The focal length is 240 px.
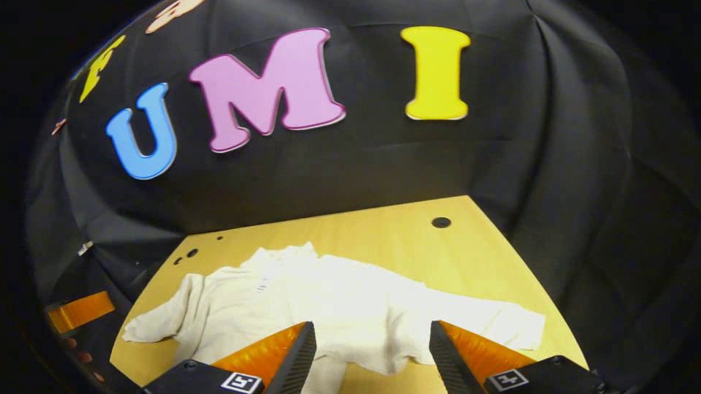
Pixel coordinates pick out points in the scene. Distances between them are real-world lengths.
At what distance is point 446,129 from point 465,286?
0.46 m

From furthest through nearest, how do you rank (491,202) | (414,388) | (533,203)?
(491,202)
(533,203)
(414,388)

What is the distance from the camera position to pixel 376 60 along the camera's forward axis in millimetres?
470

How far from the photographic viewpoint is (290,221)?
78.5 centimetres

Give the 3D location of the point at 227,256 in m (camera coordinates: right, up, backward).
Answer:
(-0.389, -0.200, -0.637)

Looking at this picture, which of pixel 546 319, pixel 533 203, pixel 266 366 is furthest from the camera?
pixel 533 203

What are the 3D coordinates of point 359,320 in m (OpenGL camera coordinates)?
(0.012, -0.229, -0.334)

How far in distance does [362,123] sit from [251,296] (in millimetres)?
549

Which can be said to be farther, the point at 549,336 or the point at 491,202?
the point at 491,202

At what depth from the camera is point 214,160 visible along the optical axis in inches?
23.56

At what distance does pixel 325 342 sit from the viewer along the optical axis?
30.2 centimetres

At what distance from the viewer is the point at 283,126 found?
0.57m

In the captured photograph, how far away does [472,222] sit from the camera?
1.958 ft

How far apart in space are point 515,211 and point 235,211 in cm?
95.9

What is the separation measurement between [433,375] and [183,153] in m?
0.83

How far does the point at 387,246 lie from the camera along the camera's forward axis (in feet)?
1.86

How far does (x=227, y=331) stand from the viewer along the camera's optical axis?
13.98 inches

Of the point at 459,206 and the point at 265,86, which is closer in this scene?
the point at 265,86

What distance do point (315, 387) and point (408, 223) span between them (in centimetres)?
53.0

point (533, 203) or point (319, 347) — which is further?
point (533, 203)

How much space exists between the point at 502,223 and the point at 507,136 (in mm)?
349

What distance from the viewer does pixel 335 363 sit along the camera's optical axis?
0.26 meters

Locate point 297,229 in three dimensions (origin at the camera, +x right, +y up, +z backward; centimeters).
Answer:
(-16.9, -11.4, -72.2)
